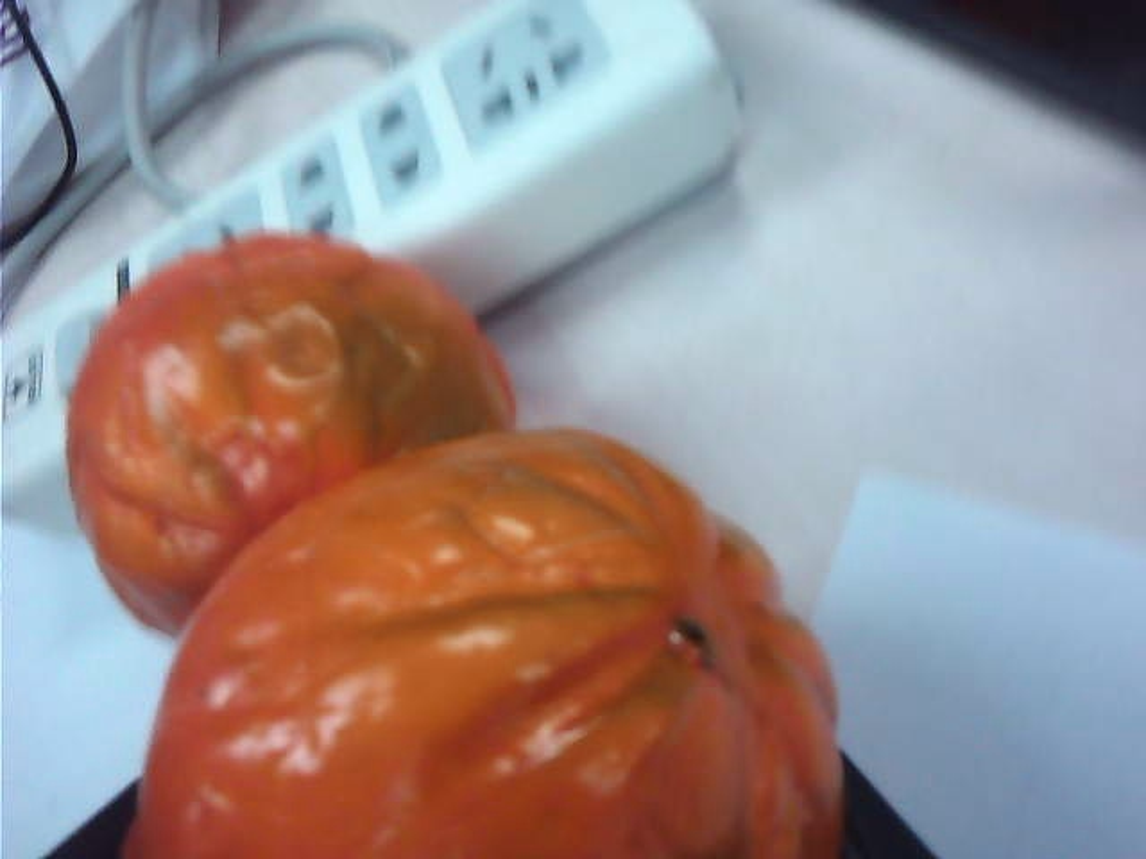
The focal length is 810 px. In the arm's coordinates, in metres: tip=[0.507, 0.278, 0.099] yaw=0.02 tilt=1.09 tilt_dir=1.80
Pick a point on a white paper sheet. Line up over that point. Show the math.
White paper sheet: at (980, 627)
Going straight down, the gripper lands at: (507, 743)
Offset right in the picture ~ 0.055 m
Offset up in the picture ~ 0.023 m
Picture right, in the arm's axes = (cos(yaw), sin(yaw)) = (cos(0.02), sin(0.02)) = (1.000, 0.020)
Picture up, in the arm's axes = (-sin(yaw), cos(yaw)) = (-0.020, 1.000)
Move = offset right * picture right + offset up * picture up = 0.055 * (1.000, 0.020) + 0.023 * (-0.020, 1.000) = (0.055, 0.024) m
Goal = tip + move = (0.507, 0.278) + (0.055, 0.024) = (0.562, 0.302) m
Length of the move = sqrt(0.055**2 + 0.024**2) = 0.060 m
Already lined up (within 0.02 m)? 0.060 >= 0.02, so no
